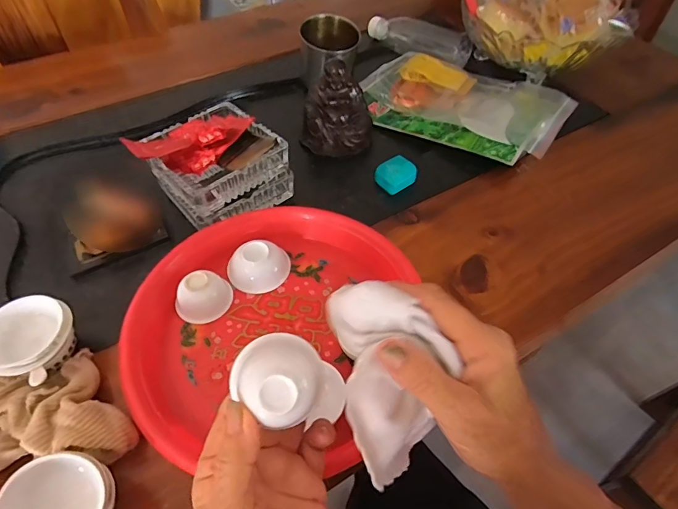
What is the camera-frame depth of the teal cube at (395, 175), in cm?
50.3
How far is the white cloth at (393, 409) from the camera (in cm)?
23.8
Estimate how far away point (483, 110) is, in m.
0.56
